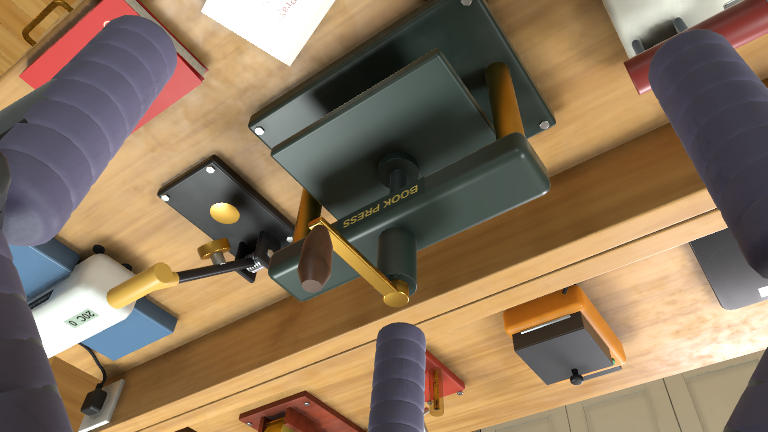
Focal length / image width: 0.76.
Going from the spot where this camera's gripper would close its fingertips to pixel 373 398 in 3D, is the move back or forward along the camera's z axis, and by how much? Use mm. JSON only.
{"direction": "forward", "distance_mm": 21}

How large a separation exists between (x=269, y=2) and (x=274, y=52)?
56 mm

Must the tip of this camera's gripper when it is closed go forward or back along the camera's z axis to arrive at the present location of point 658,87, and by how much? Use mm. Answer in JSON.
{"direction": "back", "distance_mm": 28}

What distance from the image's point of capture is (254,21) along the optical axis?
61.5 centimetres

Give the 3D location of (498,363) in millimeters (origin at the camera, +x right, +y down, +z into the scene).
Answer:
(205, 265, 1060)

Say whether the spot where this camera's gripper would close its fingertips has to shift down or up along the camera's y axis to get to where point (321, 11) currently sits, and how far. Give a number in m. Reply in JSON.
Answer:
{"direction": "up", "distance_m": 0.200}

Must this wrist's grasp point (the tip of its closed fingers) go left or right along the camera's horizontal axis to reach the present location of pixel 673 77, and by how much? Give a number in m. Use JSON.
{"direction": "right", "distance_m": 0.043}

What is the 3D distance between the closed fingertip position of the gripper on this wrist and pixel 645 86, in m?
0.296

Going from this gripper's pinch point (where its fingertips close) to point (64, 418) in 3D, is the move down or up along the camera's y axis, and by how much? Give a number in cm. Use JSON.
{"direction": "down", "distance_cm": 3.1}

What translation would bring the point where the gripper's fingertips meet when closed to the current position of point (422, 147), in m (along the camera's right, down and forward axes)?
(0.035, -0.061, 0.477)

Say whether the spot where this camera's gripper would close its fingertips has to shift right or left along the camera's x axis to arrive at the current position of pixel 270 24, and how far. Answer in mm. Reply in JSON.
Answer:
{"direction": "left", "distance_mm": 123}

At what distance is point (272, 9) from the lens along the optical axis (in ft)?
1.987

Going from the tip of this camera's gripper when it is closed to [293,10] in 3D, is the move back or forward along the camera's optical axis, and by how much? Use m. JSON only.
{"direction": "forward", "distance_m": 0.476}

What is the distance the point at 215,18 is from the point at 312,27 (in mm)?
101

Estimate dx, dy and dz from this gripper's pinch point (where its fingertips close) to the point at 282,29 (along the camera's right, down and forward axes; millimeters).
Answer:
(-111, -187, 491)

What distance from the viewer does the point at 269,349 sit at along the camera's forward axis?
2.904 feet

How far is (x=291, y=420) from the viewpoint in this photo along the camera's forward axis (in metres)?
1.150

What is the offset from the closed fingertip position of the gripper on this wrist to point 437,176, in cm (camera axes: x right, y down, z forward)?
(4.3, -2.6, 39.2)

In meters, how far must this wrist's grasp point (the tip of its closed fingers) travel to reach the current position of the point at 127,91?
0.059

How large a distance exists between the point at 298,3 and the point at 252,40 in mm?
68
